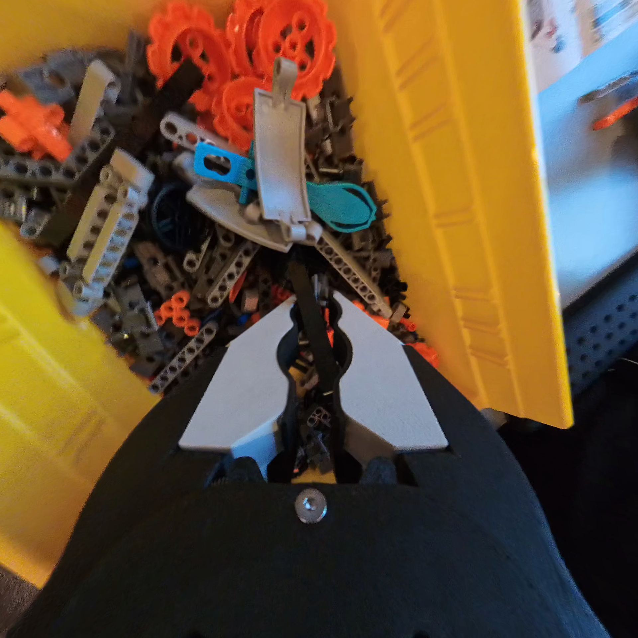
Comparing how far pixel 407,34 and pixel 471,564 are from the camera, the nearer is pixel 471,564.
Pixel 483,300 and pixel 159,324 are 18.5 cm apart.
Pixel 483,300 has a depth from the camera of 15.7 cm.
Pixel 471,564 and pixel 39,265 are 18.7 cm apart.
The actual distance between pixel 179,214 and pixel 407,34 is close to 12.8 cm.
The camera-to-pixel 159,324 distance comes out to 14.8 cm.
